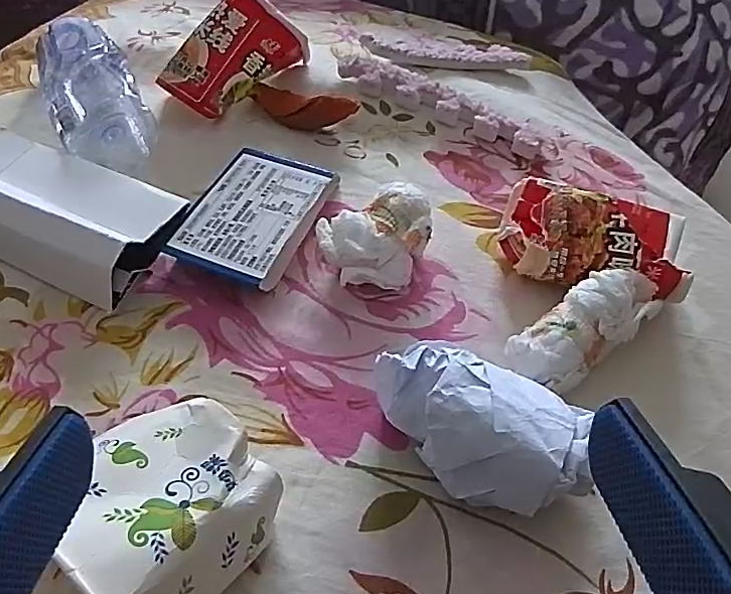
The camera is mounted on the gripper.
Q1. I want the one farther from the camera, the surface at [289, 179] or the surface at [41, 379].
A) the surface at [289, 179]
B) the surface at [41, 379]
A1. A

Q2. Is the surface at [33, 161] farther from the camera than the surface at [49, 141], or is it the other way around?
A) the surface at [49, 141]
B) the surface at [33, 161]
A2. A

Q3. Depth reading at the surface at [16, 173]?
A) 63.7 centimetres
B) 29.5 centimetres
C) 137.6 centimetres
D) 13.7 centimetres
A3. B

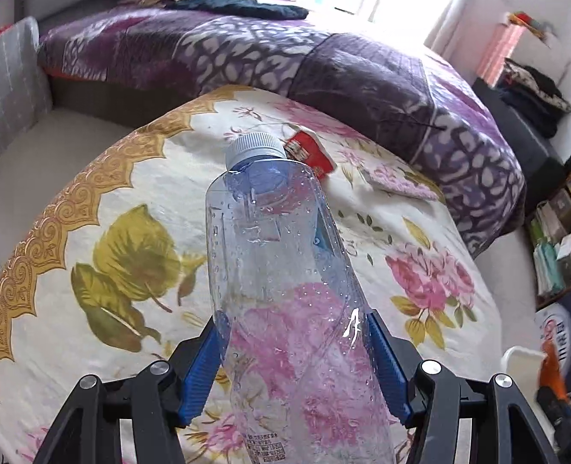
Q4. I want the one farther from the camera, the surface at [265, 256] or the surface at [184, 235].
A) the surface at [265, 256]
B) the surface at [184, 235]
A4. B

Q5. Is the surface at [390, 383] farther from the camera than the surface at [153, 238], or is it the other way around?
A) the surface at [153, 238]
B) the surface at [390, 383]
A5. A

Q6. Depth reading at the surface at [192, 442]?
A) 14.8 centimetres
B) 43.9 centimetres
C) 8.6 centimetres
D) 25.5 centimetres
A6. A

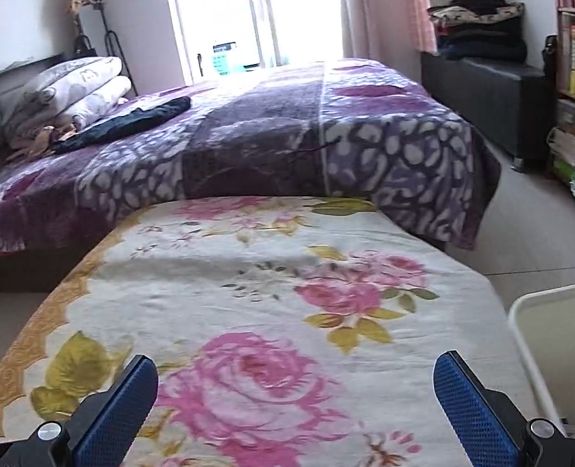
Q7. I want the one farther from the camera, the surface at [199, 0] or the surface at [313, 443].
A) the surface at [313, 443]
B) the surface at [199, 0]
A7. B

Q8. Is the surface at [61, 232] farther from the camera than the surface at [395, 42], or is it the other way around?
A) the surface at [395, 42]
B) the surface at [61, 232]
A8. A

Q9. Depth reading at the surface at [85, 175]?
A) 68.7 centimetres
B) 48.4 centimetres
C) 34.1 centimetres
D) 24.0 centimetres
A9. A

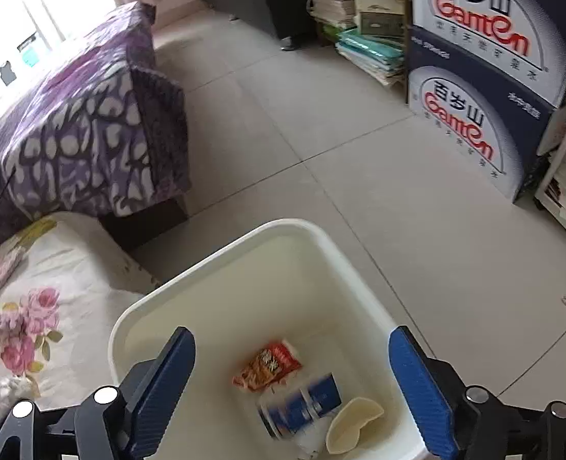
Q10. I want the one farther from the camera, the surface at [529, 350] or the surface at [373, 143].
A) the surface at [529, 350]
B) the surface at [373, 143]
A10. B

Q11. Is the surface at [444, 445] farther from the camera than the surface at [200, 212], or is it the other way around?
A) the surface at [200, 212]
B) the surface at [444, 445]
A11. A

Q12. Depth reading at the surface at [540, 295]?
A) 27.8 centimetres
B) 41.5 centimetres
C) 61.9 centimetres
A12. B

